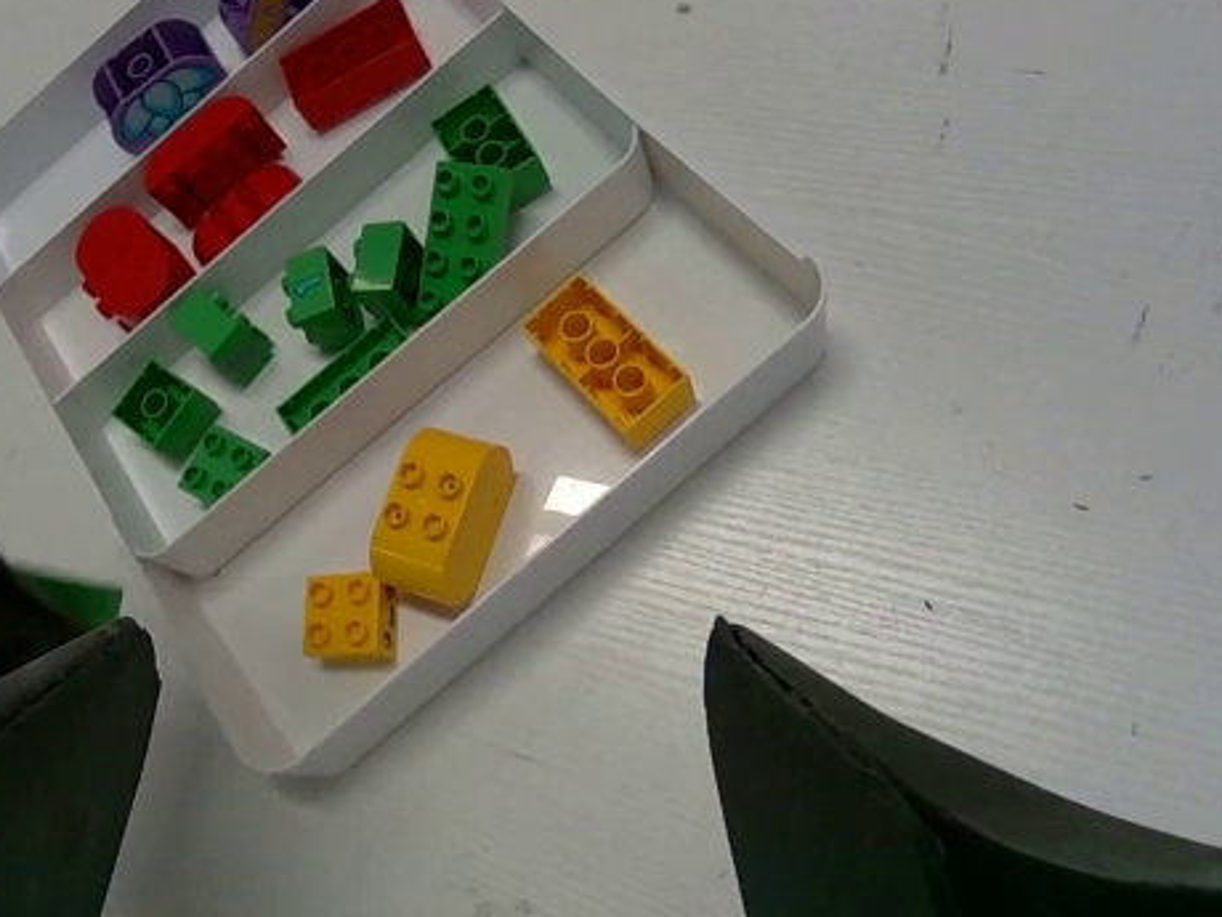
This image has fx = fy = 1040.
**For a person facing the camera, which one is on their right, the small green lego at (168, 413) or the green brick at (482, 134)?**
the small green lego

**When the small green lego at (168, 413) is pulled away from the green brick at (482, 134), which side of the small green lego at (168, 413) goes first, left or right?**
left

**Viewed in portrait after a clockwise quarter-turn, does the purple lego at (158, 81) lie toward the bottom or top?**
top

